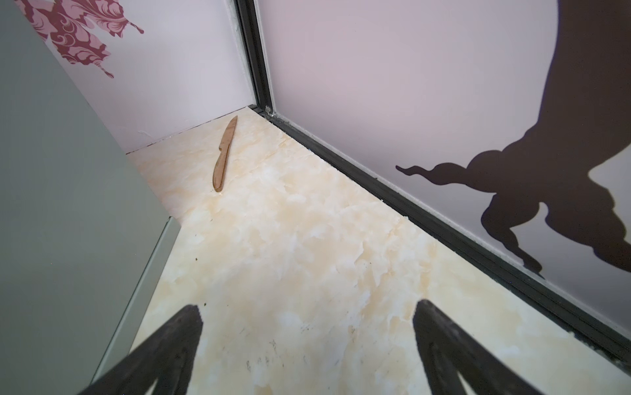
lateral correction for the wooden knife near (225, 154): Left.
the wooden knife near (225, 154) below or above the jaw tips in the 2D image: Above.
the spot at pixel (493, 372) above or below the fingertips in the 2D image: Below.
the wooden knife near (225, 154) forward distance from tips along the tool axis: 30 centimeters.
